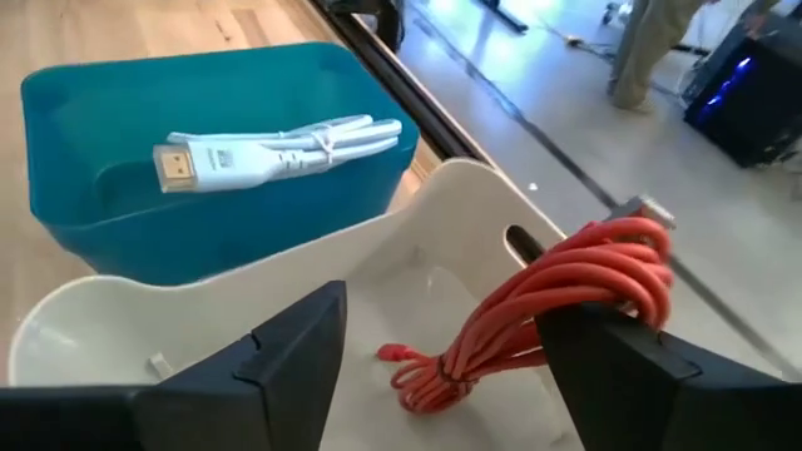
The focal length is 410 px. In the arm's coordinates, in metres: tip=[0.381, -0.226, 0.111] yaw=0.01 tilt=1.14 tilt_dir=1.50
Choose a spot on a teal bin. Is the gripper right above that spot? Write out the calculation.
Teal bin: pixel (104, 108)
Going straight down, the gripper lands at: (392, 433)
Offset right in the image ≈ -0.182 m
Offset up in the image ≈ 0.152 m
Image right, in the arm's axes = (cos(yaw), sin(yaw)) = (cos(0.01), sin(0.01)) = (1.000, 0.010)
Image up, in the arm's axes = (-sin(yaw), cos(yaw)) = (-0.010, 1.000)
Move = offset right × image right + offset up × image up = -0.182 × (1.000, 0.010) + 0.152 × (-0.010, 1.000) = (-0.184, 0.150) m
Target = tip + move = (0.381, -0.226) + (-0.184, 0.150) = (0.197, -0.076) m
Length of the move = √((-0.184)² + 0.150²) = 0.237 m
Lined up (within 0.02 m)? 0.237 ≥ 0.02, so no
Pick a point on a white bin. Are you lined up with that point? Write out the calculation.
White bin: pixel (424, 258)
Going straight down, the gripper lands at: (392, 433)
Offset right in the image ≈ 0.013 m
Offset up in the image ≈ 0.088 m
Image right, in the arm's axes = (cos(yaw), sin(yaw)) = (cos(0.01), sin(0.01)) = (1.000, 0.010)
Image up, in the arm's axes = (-sin(yaw), cos(yaw)) = (-0.010, 1.000)
Move = offset right × image right + offset up × image up = 0.013 × (1.000, 0.010) + 0.088 × (-0.010, 1.000) = (0.012, 0.088) m
Target = tip + move = (0.381, -0.226) + (0.012, 0.088) = (0.393, -0.138) m
Length of the move = √(0.012² + 0.088²) = 0.089 m
Lined up (within 0.02 m)? 0.089 ≥ 0.02, so no
